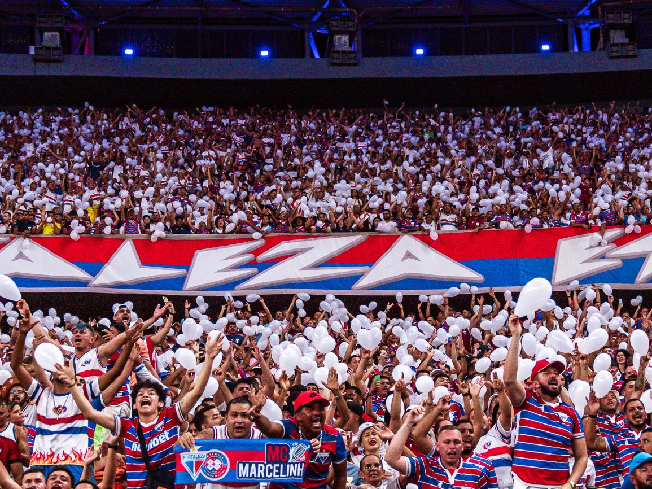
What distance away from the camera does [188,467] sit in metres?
6.26

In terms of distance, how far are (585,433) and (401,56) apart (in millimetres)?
19345

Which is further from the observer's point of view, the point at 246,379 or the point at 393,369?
the point at 393,369

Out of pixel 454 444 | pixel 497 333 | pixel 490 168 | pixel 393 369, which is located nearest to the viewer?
pixel 454 444

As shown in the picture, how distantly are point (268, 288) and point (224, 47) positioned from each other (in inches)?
419

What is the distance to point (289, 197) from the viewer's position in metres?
18.9

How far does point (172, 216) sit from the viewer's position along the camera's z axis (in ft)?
59.8

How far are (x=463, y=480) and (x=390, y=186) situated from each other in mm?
12862

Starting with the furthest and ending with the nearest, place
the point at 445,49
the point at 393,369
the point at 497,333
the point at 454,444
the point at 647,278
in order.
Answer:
the point at 445,49, the point at 647,278, the point at 497,333, the point at 393,369, the point at 454,444

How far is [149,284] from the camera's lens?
57.1 feet

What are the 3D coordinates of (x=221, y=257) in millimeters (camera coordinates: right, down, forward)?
(-1758, 215, 17511)

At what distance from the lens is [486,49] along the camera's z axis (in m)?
25.6

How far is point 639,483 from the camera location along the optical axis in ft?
20.5

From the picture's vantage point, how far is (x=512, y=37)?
2559 centimetres

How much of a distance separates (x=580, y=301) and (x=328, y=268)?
4266 millimetres

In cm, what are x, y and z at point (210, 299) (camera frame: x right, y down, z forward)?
(-192, 92, 1734)

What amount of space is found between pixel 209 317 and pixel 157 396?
34.6 feet

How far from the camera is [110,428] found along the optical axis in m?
7.23

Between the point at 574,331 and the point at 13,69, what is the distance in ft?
52.8

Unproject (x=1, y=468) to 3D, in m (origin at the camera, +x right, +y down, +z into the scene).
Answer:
(-1.94, 1.35, 6.32)

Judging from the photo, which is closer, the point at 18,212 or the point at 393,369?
the point at 393,369

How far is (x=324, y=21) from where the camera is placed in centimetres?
2487

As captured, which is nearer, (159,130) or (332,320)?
(332,320)
